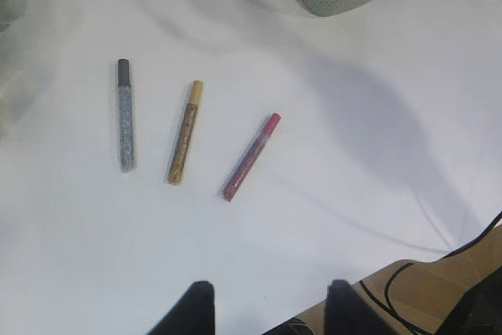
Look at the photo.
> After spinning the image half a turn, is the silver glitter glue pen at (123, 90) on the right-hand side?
yes
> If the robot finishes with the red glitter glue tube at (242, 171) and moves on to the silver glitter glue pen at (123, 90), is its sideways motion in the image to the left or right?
left
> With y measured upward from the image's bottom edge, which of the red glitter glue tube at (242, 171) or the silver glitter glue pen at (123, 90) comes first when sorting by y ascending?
the red glitter glue tube
